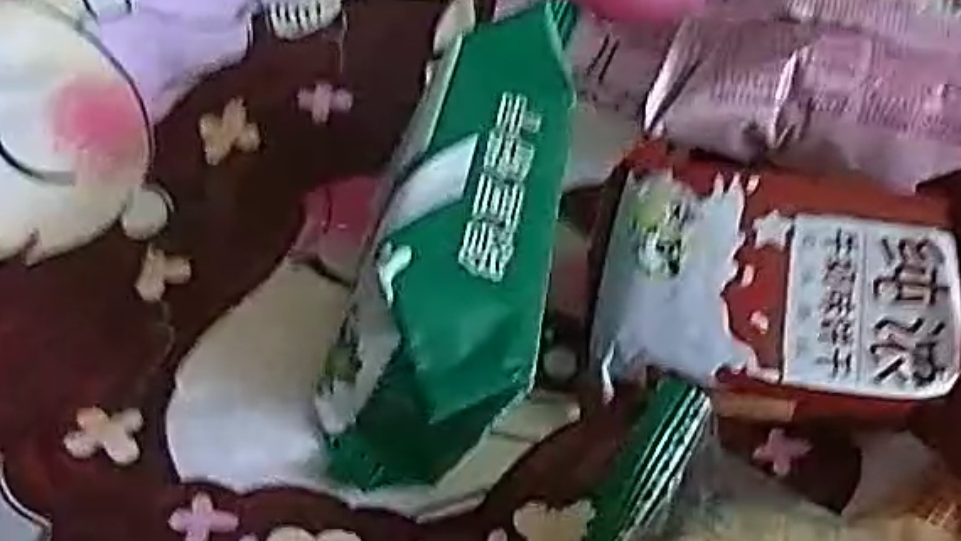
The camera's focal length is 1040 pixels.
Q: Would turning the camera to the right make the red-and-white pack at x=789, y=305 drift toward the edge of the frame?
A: no
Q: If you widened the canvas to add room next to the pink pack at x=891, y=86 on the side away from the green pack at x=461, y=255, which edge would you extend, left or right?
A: right
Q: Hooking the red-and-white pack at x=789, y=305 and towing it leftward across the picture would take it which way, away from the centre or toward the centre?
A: toward the centre
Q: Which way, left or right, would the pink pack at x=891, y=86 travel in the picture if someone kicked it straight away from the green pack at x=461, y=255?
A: right
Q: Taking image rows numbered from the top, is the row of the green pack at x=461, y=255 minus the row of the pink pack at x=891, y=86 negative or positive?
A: positive
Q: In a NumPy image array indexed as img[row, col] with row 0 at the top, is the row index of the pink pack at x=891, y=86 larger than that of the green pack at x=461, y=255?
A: no
